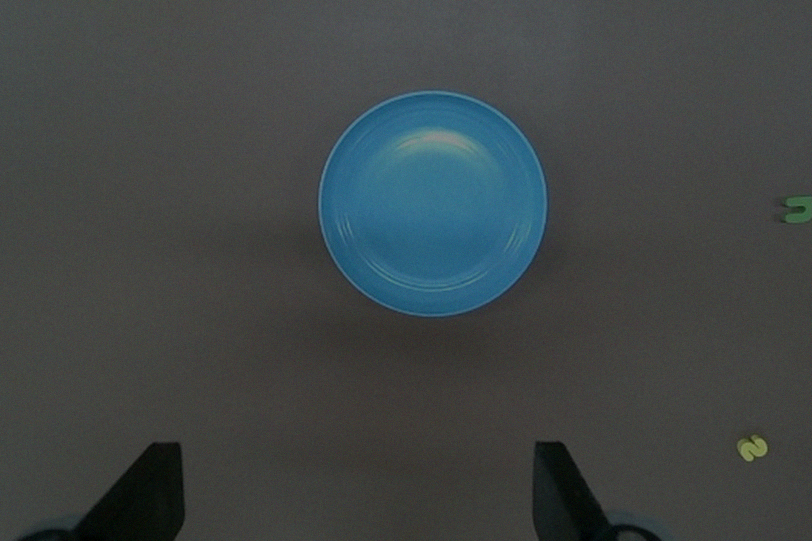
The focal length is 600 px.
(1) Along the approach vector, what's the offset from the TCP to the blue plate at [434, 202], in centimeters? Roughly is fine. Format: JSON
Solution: {"answer_cm": 38}
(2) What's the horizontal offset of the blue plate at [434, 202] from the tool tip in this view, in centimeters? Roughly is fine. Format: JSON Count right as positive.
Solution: {"right_cm": 4}
